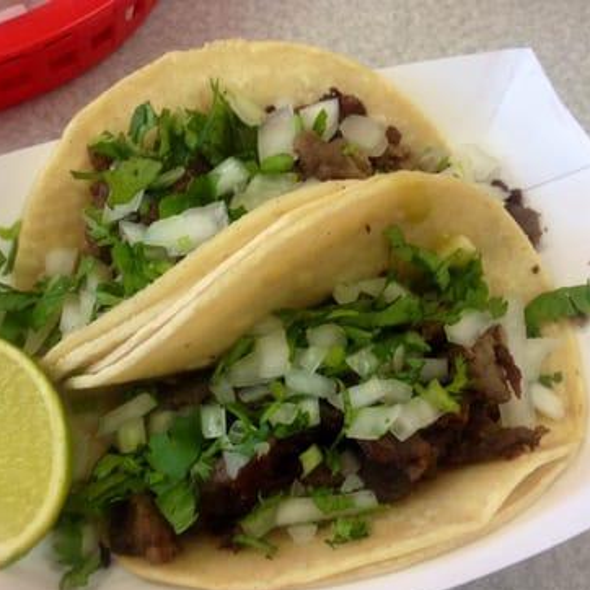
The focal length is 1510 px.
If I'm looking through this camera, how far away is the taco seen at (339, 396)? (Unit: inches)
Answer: Approximately 14.4 inches.
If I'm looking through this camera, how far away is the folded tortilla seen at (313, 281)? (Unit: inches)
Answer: Approximately 14.5 inches.
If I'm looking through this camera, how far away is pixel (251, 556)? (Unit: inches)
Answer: Approximately 14.6 inches.
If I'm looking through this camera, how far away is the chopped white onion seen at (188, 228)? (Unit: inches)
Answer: Approximately 14.8 inches.
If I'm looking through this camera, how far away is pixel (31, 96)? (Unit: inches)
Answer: Approximately 17.9 inches.
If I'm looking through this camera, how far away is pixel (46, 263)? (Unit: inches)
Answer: Approximately 15.8 inches.
